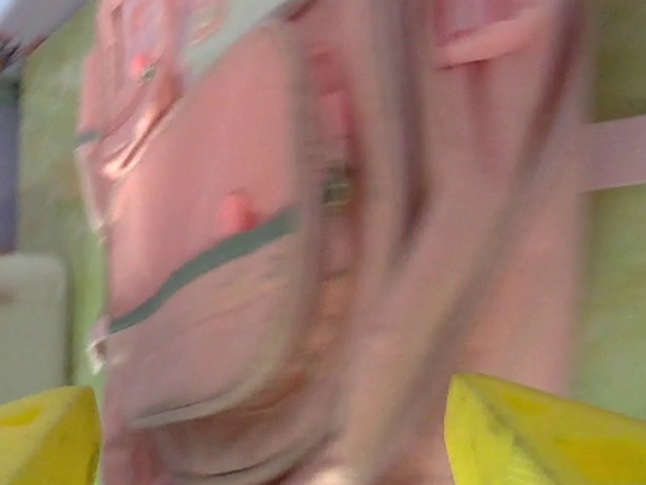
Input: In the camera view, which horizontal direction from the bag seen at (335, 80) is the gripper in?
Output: left
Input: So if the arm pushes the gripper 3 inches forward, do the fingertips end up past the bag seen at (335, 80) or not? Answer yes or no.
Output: No.
